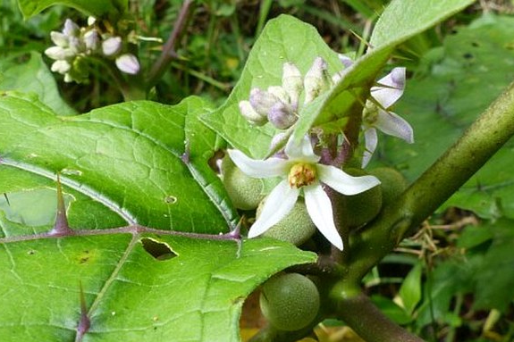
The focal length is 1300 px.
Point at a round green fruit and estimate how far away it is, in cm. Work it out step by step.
Position in the image: (290, 301)
Opposite edges: (260, 297), (319, 305)
Apparent size = √((319 - 260)² + (305 - 297)²) = 60 px
Physical size ≈ 1.2 cm
Depth = focal length × physical size / apparent size = 1300 × 1.2 / 60 = 26.0 cm
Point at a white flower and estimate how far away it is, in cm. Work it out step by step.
Position in the image: (300, 182)
Opposite edges: (231, 157), (377, 184)
Apparent size = √((377 - 231)² + (184 - 157)²) = 148 px
Physical size ≈ 2.9 cm
Depth = focal length × physical size / apparent size = 1300 × 2.9 / 148 = 25.5 cm
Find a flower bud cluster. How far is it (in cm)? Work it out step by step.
Position in the image: (85, 49)
Opposite edges: (47, 48), (137, 58)
Apparent size = √((137 - 47)² + (58 - 48)²) = 91 px
Physical size ≈ 2.5 cm
Depth = focal length × physical size / apparent size = 1300 × 2.5 / 91 = 35.7 cm
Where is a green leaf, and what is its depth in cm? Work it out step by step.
Position in the image: (266, 75)
Opposite edges: (227, 141), (304, 23)
Apparent size = √((304 - 227)² + (141 - 23)²) = 141 px
Physical size ≈ 3.1 cm
Depth = focal length × physical size / apparent size = 1300 × 3.1 / 141 = 28.6 cm
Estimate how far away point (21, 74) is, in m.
0.41
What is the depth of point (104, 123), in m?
0.28
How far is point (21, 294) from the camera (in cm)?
23.1
